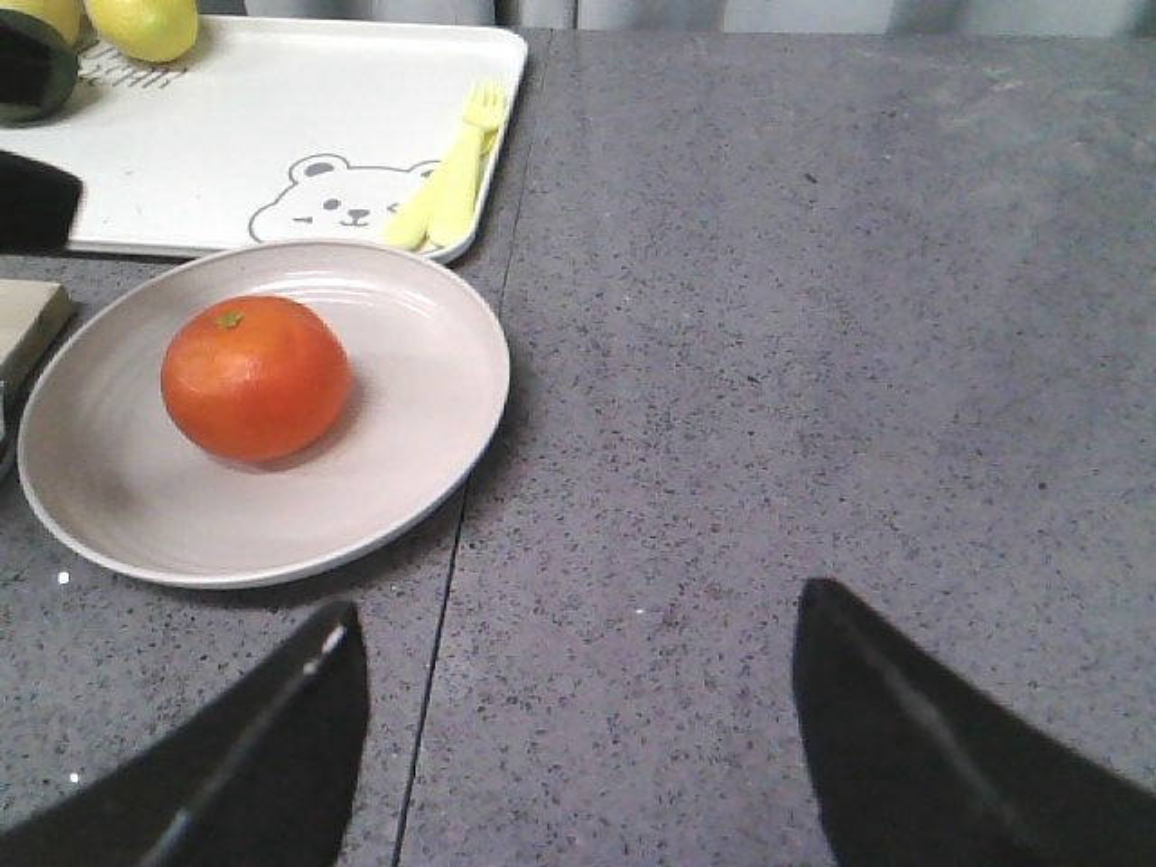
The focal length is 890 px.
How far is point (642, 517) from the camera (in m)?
0.357
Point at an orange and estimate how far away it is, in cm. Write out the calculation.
Pixel: (255, 376)
Edges: (172, 420), (337, 338)
Span in the image = √((337 − 172)² + (420 − 338)²) = 184 px
Actual span ≈ 7.2 cm
Distance from the camera = focal length × actual span ÷ span in the image = 890 × 7.2 ÷ 184 = 34.8 cm
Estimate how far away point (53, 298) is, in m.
0.440
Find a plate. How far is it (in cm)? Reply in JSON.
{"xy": [418, 362], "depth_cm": 41.8}
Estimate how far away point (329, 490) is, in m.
0.370
